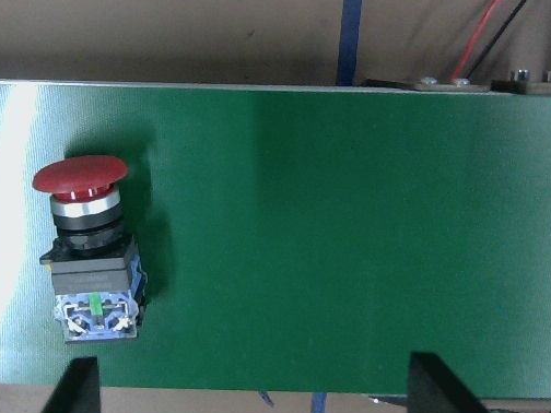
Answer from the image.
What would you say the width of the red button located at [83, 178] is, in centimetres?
Close to 1.8 centimetres.
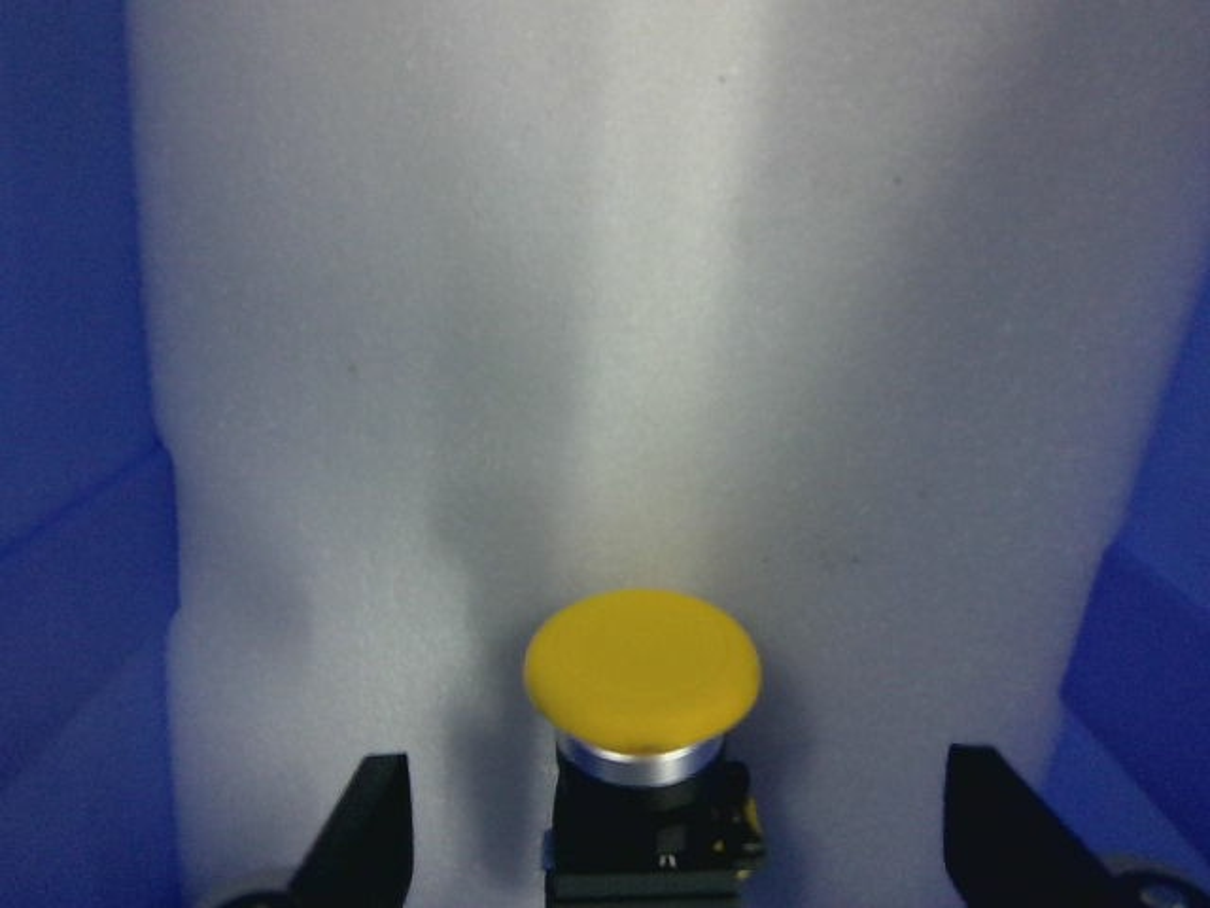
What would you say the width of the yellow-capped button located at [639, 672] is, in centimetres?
Close to 3.9 centimetres.
